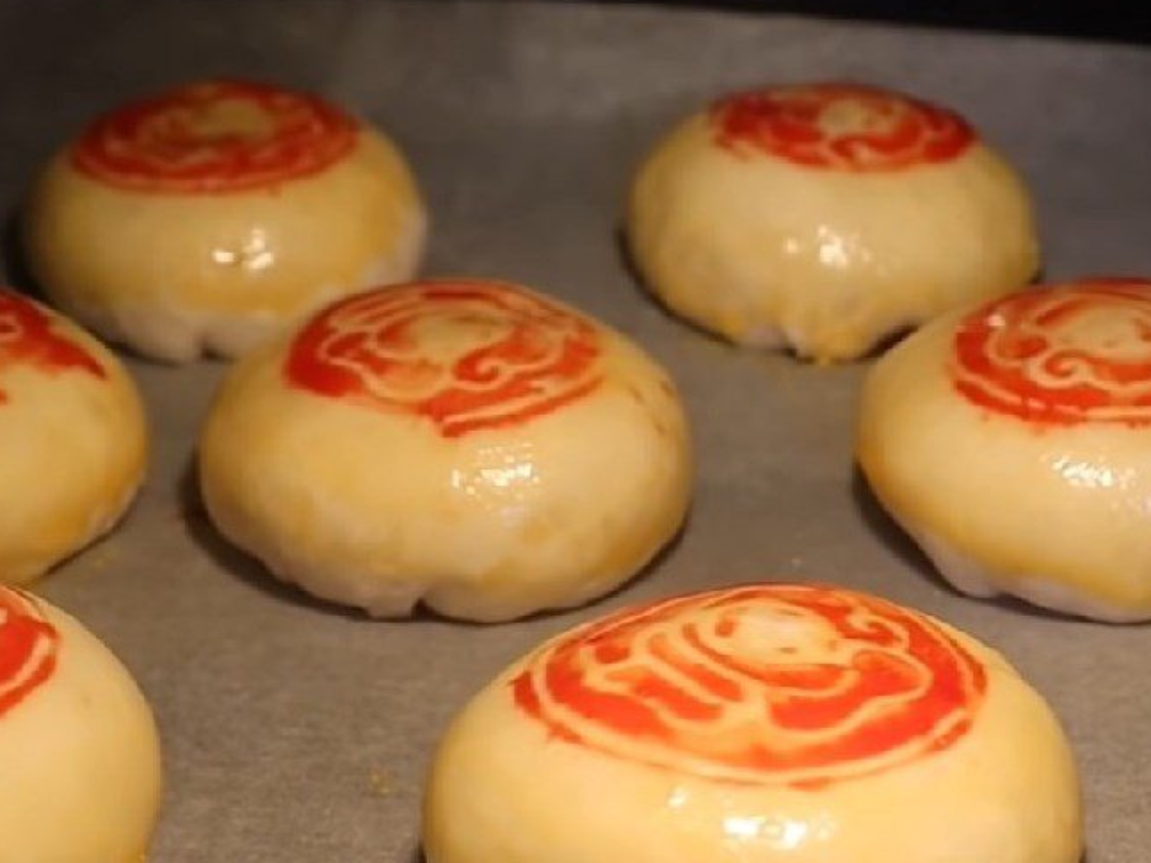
Operator: Find the depth of the round pastry near (762,794).
Robot: Around 0.308 m.
Operator: Find the distance between pixel (267,693) and the camera.
Robot: It's 0.373 m away.
Operator: Distance of pixel (1110,502) from camera < 0.6 m?
Robot: yes
Operator: Could you estimate how far pixel (945,495) is from the camera?
Robot: I'd estimate 0.385 m.
Operator: Tell me how far into the scene pixel (771,552) sits, measured from the camera.
Robot: 0.401 m.
Operator: Measure pixel (945,495) to the round pastry near (762,794), straight line.
Robot: About 0.086 m, straight-line.
